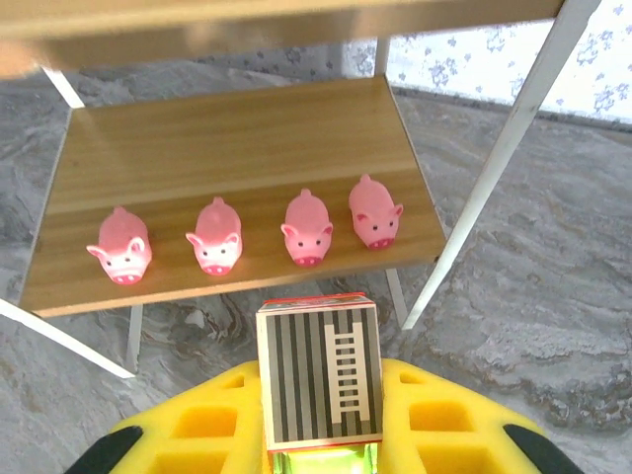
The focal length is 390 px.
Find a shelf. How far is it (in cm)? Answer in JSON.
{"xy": [237, 148], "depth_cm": 32.0}
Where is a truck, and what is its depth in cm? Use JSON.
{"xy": [319, 375], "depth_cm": 7.7}
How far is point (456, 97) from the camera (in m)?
0.59
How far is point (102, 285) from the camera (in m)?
0.26
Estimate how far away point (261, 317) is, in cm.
8.0
